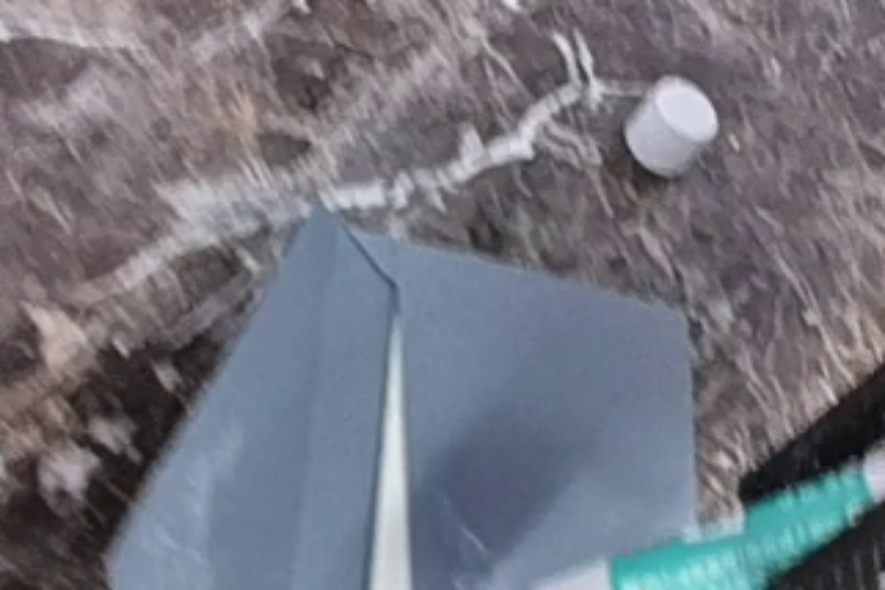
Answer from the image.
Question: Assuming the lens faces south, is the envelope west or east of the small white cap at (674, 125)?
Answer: east

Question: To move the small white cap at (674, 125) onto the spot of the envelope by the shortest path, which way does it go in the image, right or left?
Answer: left

